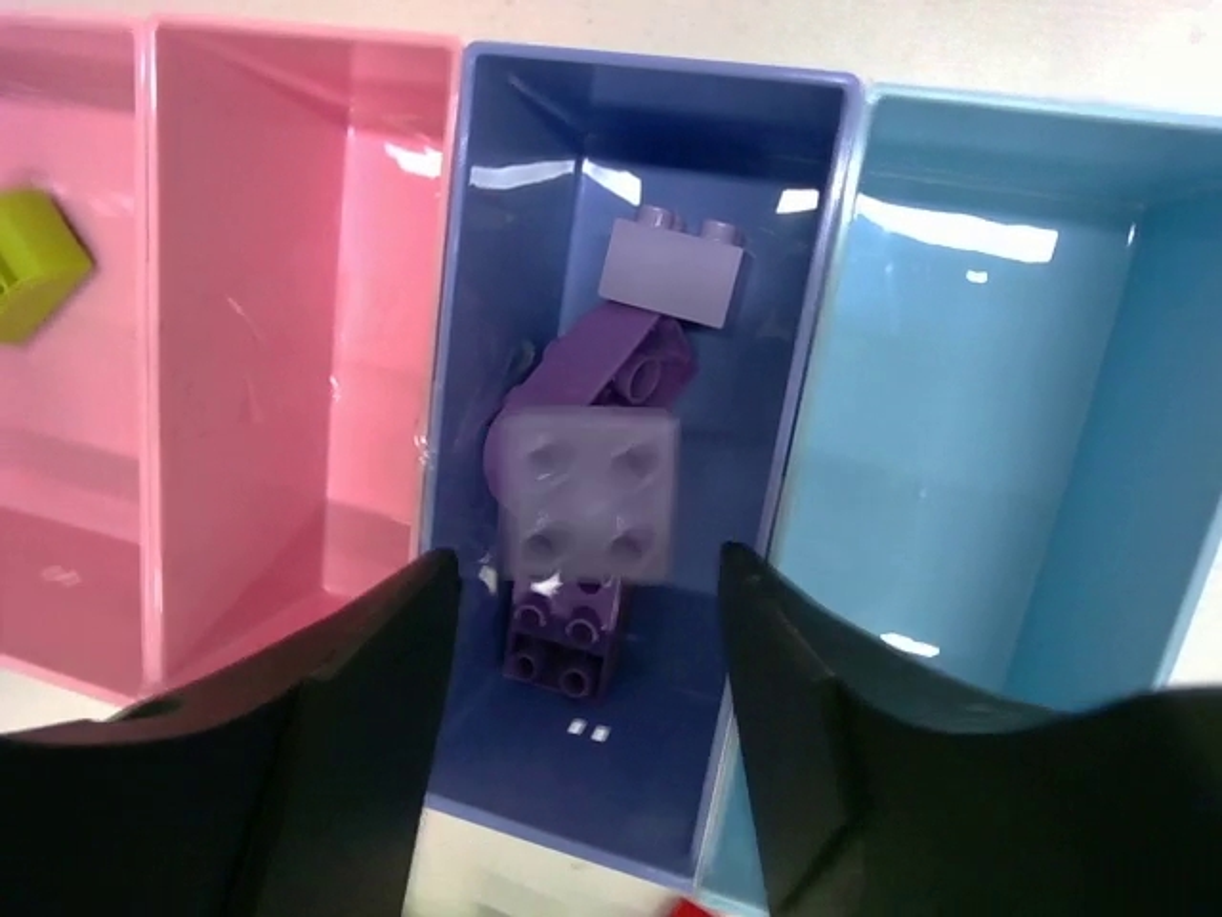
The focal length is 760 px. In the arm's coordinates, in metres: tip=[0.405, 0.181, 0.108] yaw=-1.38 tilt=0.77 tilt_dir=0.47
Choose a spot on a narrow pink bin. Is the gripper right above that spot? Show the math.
Narrow pink bin: pixel (214, 419)
Where the gripper would land: (633, 521)
Gap right in the picture ≈ -0.110 m
Gap up in the picture ≈ 0.026 m
Picture right, in the arm's axes = (cos(yaw), sin(yaw)) = (cos(-1.38), sin(-1.38)) = (0.190, -0.982)
Picture up, in the arm's axes = (-sin(yaw), cos(yaw)) = (0.982, 0.190)
Move = gap right * picture right + gap up * picture up = -0.110 * (0.190, -0.982) + 0.026 * (0.982, 0.190) = (0.005, 0.113) m
New position = tip + move = (0.405, 0.181) + (0.005, 0.113) = (0.410, 0.294) m
Length of the move = sqrt(0.005^2 + 0.113^2) = 0.113 m
Lined up (within 0.02 m)? 0.113 >= 0.02, so no
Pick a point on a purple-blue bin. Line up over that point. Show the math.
Purple-blue bin: pixel (575, 138)
Where the gripper would land: (633, 521)
Gap right in the picture ≈ -0.018 m
Gap up in the picture ≈ 0.096 m
Picture right, in the arm's axes = (cos(yaw), sin(yaw)) = (cos(-1.38), sin(-1.38)) = (0.190, -0.982)
Picture up, in the arm's axes = (-sin(yaw), cos(yaw)) = (0.982, 0.190)
Move = gap right * picture right + gap up * picture up = -0.018 * (0.190, -0.982) + 0.096 * (0.982, 0.190) = (0.091, 0.036) m
New position = tip + move = (0.405, 0.181) + (0.091, 0.036) = (0.496, 0.217) m
Length of the move = sqrt(0.091^2 + 0.036^2) = 0.098 m
Lined up before moving (within 0.02 m)? 0.098 >= 0.02, so no
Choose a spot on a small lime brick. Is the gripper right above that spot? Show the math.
Small lime brick: pixel (44, 258)
Where the gripper would land: (633, 521)
Gap right in the picture ≈ -0.200 m
Gap up in the picture ≈ 0.075 m
Picture right, in the arm's axes = (cos(yaw), sin(yaw)) = (cos(-1.38), sin(-1.38)) = (0.190, -0.982)
Picture up, in the arm's axes = (-sin(yaw), cos(yaw)) = (0.982, 0.190)
Move = gap right * picture right + gap up * picture up = -0.200 * (0.190, -0.982) + 0.075 * (0.982, 0.190) = (0.036, 0.211) m
New position = tip + move = (0.405, 0.181) + (0.036, 0.211) = (0.441, 0.392) m
Length of the move = sqrt(0.036^2 + 0.211^2) = 0.214 m
Lined up (within 0.02 m)? 0.214 >= 0.02, so no
